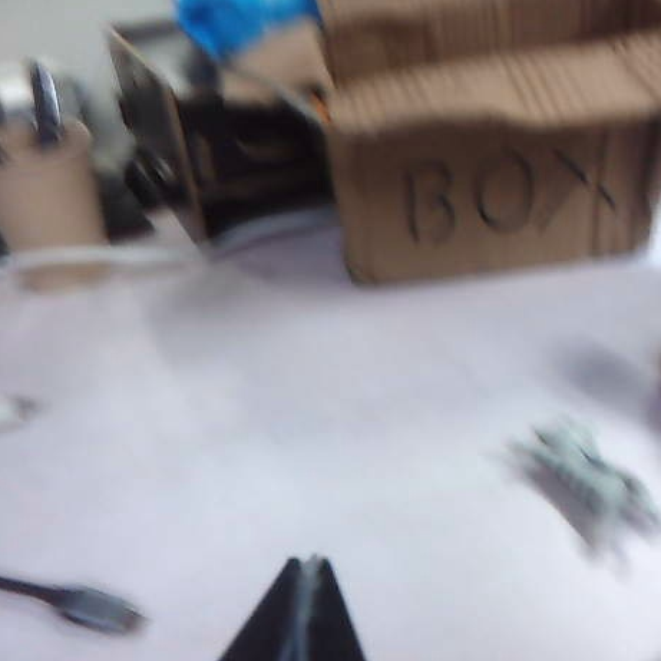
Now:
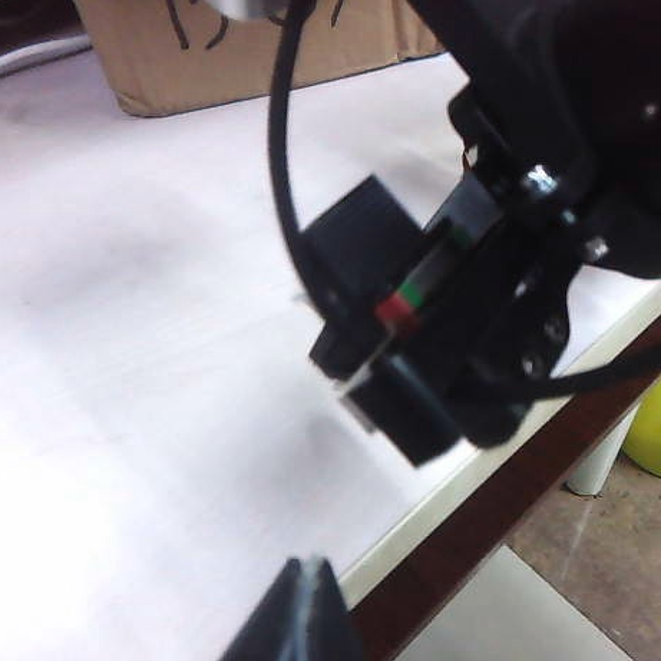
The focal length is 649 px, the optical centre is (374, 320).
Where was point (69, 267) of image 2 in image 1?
[304, 408]
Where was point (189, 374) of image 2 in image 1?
[404, 522]
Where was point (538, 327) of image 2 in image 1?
moved
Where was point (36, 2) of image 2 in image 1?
[291, 186]
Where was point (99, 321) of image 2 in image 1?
[328, 460]
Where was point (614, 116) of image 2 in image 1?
moved
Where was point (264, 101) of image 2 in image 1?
[469, 285]
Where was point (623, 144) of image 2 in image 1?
moved
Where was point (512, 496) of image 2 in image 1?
out of view
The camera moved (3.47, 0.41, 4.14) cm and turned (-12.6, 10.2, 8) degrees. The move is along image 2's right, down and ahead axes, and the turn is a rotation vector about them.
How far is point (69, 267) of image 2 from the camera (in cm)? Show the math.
Match in image 1: (304, 408)
Lens distortion: small
Corrected for the turn = (304, 408) rotated by (12.6, -10.2, -8) degrees = (188, 283)
Parallax in x = 188 - 69 = 119 px
Pixels from centre = 188 - 374 = -186 px
Depth = (focal length * move right - pixels from centre * move ahead) / parallax = (649 * 3.47 - (-186) * 4.14) / 119 = (2252.03 - (-770.04)) / 119 = 3022.07 / 119 = 25.4 cm
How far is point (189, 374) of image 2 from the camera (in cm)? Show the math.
Match in image 1: (404, 522)
Lens distortion: small
Corrected for the turn = (404, 522) rotated by (12.6, -10.2, -8) degrees = (306, 376)
Parallax in x = 306 - 189 = 117 px
Pixels from centre = 306 - 374 = -68 px
Depth = (focal length * move right - pixels from centre * move ahead) / parallax = (649 * 3.47 - (-68) * 4.14) / 117 = (2252.03 - (-281.52)) / 117 = 2533.55 / 117 = 21.7 cm
